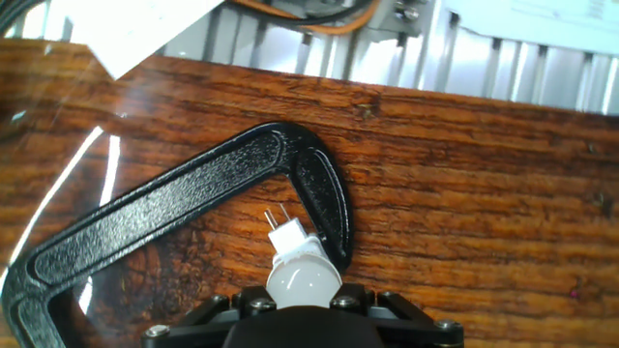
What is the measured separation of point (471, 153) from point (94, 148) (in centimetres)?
31.9

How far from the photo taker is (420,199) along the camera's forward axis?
0.374 m

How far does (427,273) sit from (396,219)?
0.053 metres

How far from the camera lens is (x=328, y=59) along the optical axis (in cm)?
37.4

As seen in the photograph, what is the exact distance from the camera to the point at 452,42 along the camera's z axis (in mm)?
375

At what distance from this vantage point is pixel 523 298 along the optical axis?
376 mm

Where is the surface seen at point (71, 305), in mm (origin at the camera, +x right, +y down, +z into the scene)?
(-204, 115, 371)

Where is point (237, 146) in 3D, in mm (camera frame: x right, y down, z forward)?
(-62, -20, 362)

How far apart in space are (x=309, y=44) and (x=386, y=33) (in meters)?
0.067

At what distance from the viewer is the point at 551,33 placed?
373mm

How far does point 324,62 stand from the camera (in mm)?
373

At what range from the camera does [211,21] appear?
0.372 meters

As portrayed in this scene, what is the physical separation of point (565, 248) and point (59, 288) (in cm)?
42.5

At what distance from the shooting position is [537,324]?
377 mm

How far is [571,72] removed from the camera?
375 mm

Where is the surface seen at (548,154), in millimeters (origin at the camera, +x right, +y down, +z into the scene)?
(202, -13, 375)

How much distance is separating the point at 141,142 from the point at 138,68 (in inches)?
2.47

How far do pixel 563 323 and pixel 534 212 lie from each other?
0.099 m
